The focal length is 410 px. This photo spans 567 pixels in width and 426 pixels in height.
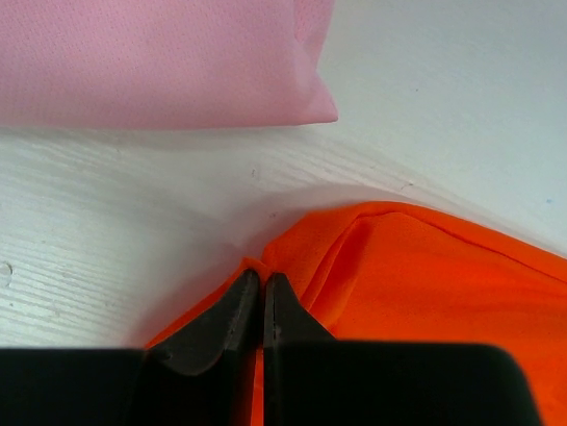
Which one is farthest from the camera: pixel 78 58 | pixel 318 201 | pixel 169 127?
pixel 318 201

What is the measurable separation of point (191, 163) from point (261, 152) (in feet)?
0.093

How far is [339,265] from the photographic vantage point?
0.600ft

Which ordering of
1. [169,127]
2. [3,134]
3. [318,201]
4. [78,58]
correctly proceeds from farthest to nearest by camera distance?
1. [318,201]
2. [3,134]
3. [169,127]
4. [78,58]

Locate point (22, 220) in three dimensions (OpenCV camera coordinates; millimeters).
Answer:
(-98, 3, 149)

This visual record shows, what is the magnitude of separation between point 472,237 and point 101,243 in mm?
168

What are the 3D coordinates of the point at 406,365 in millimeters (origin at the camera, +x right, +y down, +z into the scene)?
(10, 13, 33)

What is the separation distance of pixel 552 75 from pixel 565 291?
11.6cm

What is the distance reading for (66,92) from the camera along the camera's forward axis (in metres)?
0.103

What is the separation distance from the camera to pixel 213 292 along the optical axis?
17.5 cm

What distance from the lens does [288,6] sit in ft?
0.332

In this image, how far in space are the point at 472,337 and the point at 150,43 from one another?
0.670 ft

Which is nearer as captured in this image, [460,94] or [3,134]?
[3,134]

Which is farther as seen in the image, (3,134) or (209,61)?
(3,134)

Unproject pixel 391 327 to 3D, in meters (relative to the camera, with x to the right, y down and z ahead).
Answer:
(0.053, 0.057, 0.198)

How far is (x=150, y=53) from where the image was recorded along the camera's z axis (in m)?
0.100

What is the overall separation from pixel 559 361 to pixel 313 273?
17.3 centimetres

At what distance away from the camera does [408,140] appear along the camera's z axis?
185mm

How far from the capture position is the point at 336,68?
6.63 inches

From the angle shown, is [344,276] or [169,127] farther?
[344,276]

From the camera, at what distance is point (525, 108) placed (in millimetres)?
198

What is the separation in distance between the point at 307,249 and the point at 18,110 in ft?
0.369

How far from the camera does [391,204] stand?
18.5 cm
